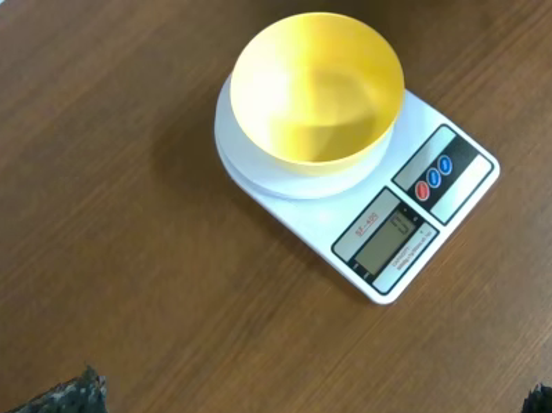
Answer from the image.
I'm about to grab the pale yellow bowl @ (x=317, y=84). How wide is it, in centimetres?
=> roughly 11.6 cm
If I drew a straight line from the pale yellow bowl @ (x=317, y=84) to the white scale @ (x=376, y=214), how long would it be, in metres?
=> roughly 0.113 m
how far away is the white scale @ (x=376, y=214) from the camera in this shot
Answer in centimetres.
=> roughly 34.8 cm
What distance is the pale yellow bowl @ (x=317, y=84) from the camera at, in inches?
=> roughly 14.0 in
